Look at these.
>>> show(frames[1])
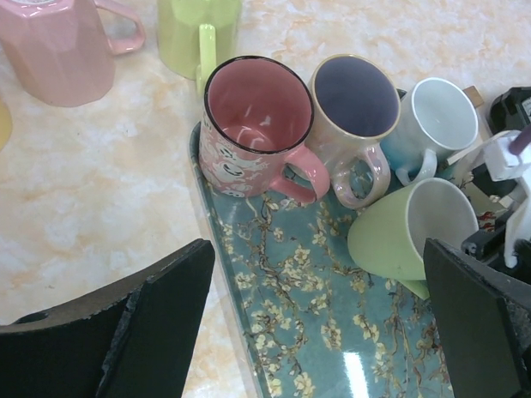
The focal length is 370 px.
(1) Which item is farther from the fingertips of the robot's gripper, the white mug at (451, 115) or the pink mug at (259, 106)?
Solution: The white mug.
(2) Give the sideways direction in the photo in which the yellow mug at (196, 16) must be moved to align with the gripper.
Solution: Right.
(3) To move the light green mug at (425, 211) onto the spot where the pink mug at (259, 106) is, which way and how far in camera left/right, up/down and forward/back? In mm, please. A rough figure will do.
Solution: Left 158 millimeters, up 99 millimeters and forward 2 millimeters.
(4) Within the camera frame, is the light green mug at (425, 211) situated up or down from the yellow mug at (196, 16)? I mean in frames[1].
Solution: Down.
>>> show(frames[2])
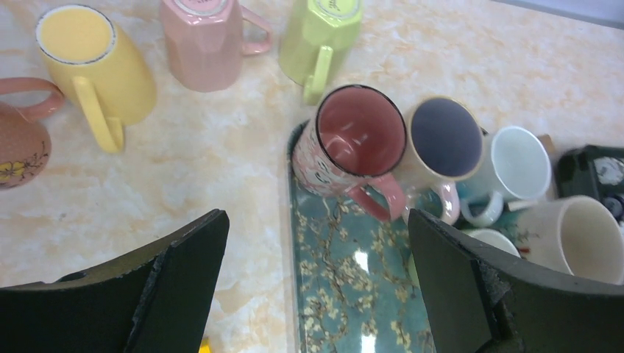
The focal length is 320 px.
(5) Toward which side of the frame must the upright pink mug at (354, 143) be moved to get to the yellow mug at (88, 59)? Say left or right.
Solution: Left.
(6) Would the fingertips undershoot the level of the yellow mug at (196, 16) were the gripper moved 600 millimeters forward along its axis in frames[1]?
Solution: No.
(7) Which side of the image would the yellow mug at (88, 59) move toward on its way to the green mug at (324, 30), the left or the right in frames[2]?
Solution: Right.
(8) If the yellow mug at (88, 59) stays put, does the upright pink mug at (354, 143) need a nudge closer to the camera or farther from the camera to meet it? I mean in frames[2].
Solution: Closer.
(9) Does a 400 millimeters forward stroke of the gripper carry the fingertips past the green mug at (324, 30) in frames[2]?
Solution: Yes.
